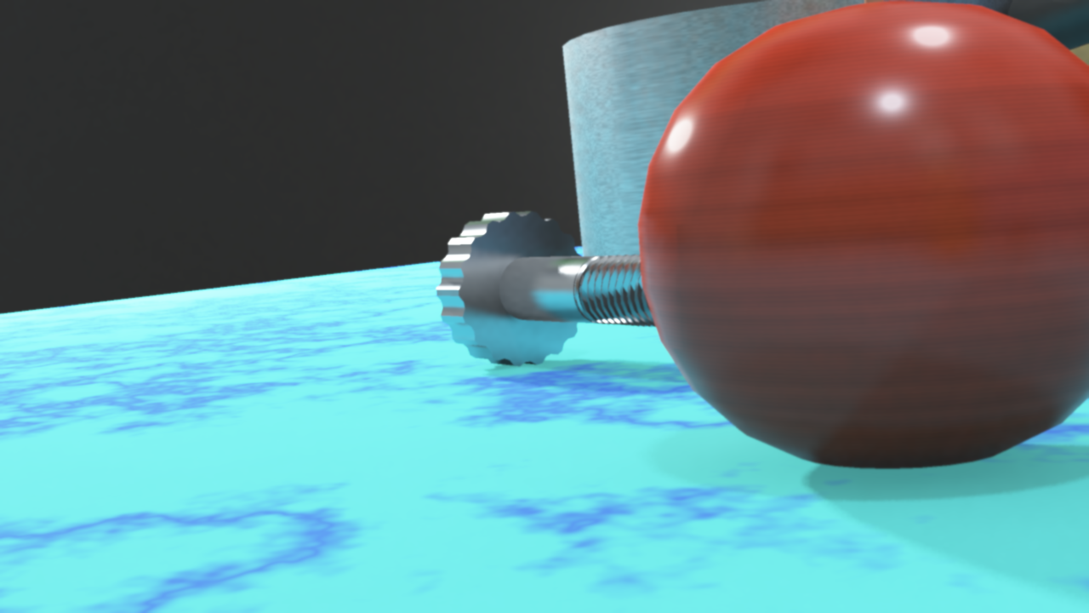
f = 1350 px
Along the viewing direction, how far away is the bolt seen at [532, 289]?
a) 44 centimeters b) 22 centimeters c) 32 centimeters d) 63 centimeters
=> c
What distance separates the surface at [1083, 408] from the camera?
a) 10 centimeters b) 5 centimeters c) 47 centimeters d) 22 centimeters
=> d
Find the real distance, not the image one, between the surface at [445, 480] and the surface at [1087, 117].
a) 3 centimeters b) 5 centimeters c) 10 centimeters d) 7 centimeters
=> c
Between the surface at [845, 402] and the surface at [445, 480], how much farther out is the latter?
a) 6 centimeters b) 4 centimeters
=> b
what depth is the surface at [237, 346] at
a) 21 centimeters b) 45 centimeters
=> b
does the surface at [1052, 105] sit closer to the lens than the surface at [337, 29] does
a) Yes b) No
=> a
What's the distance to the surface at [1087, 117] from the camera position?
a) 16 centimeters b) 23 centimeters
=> a
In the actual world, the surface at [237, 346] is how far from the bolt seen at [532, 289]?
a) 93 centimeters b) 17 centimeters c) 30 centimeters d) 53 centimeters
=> b
